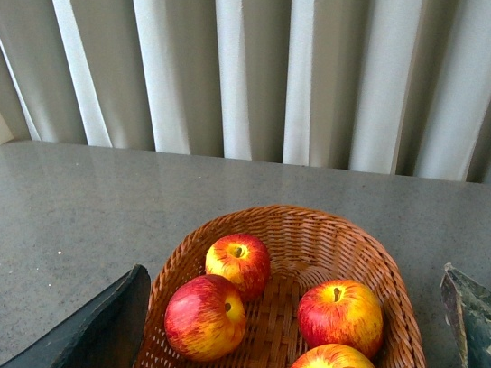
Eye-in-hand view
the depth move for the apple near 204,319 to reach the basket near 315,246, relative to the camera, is farther
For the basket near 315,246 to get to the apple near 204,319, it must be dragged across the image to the left.
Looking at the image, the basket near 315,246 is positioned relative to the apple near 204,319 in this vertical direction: up.
